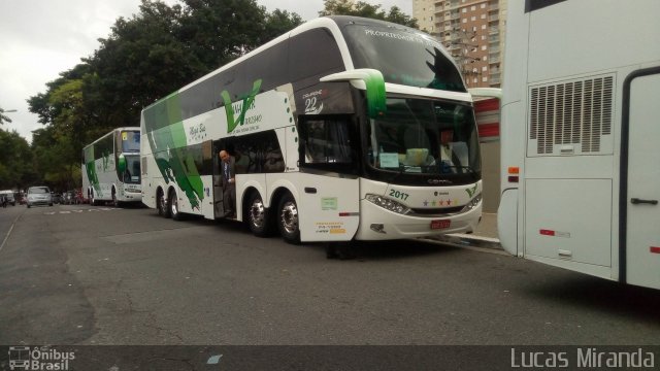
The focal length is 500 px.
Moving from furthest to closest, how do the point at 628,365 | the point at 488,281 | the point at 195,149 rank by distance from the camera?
the point at 195,149, the point at 488,281, the point at 628,365

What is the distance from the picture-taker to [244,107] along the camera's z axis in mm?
11016

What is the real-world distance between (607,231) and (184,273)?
18.5 ft

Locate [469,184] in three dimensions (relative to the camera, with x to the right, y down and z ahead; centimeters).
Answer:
(230, -1, 820)

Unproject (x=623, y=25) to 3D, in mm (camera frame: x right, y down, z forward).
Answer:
(2562, -1400, 4348)

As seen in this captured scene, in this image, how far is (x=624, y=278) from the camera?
4.41 meters

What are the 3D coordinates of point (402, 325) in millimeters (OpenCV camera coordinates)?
(685, 1317, 4691)

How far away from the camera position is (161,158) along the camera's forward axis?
16578 millimetres

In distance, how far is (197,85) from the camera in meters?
13.7

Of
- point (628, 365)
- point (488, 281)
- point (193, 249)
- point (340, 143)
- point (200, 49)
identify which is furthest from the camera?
point (200, 49)

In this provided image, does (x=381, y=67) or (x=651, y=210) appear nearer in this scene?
(x=651, y=210)

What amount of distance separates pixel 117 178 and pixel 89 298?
71.4ft

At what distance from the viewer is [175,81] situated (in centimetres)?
2548

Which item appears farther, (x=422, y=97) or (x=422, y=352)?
(x=422, y=97)

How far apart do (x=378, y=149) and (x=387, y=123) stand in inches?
17.3

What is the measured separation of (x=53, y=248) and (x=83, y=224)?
20.6 feet

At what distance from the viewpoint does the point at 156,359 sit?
407cm

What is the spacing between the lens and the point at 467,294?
5.74 m

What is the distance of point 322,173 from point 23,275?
199 inches

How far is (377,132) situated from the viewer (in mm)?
7461

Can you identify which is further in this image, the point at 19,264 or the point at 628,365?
the point at 19,264

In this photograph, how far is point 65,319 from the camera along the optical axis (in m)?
5.30

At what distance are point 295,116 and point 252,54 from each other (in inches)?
109
